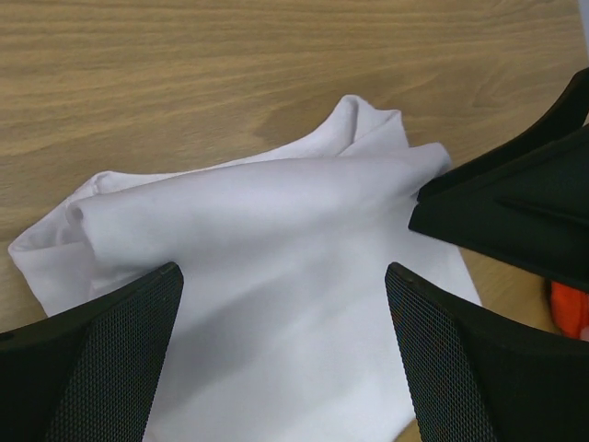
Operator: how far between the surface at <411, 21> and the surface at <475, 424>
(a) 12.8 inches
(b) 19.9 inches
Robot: a
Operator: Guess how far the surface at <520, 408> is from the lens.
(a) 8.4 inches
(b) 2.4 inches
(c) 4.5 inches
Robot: b
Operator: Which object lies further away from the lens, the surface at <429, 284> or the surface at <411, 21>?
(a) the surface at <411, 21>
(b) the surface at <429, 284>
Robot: a
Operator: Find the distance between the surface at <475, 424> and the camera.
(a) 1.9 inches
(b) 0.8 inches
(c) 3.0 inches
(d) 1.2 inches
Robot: c
